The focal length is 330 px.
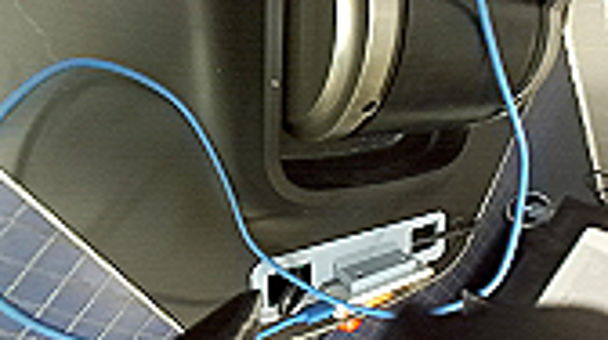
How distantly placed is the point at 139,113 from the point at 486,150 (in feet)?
1.10

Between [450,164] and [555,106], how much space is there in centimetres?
106.6

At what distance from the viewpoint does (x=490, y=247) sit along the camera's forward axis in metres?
1.10

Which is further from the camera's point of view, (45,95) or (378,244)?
(378,244)

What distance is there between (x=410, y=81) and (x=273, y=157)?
0.290ft

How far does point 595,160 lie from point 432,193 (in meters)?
1.48

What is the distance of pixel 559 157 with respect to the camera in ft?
3.82

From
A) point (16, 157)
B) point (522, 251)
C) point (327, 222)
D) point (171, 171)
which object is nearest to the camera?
point (16, 157)

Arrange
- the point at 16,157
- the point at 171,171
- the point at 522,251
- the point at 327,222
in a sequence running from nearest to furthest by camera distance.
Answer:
the point at 16,157 < the point at 171,171 < the point at 327,222 < the point at 522,251

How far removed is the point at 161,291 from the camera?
0.672ft

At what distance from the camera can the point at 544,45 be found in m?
0.20

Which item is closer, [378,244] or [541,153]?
[378,244]

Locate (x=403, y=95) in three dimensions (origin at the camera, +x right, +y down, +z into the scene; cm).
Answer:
(5.4, -4.3, 16.8)

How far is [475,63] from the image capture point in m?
0.18

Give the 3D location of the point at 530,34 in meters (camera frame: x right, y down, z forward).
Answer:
(0.138, -0.088, 0.193)

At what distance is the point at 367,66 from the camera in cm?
14.7

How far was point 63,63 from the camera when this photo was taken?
15.9 centimetres

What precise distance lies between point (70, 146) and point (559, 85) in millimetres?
1316

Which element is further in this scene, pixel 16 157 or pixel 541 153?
pixel 541 153

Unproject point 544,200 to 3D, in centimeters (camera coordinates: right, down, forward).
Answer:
(77.1, 6.6, 101.5)

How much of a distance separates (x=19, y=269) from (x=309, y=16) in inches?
20.52

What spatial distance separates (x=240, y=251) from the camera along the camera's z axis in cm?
22.9

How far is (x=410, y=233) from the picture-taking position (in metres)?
0.31
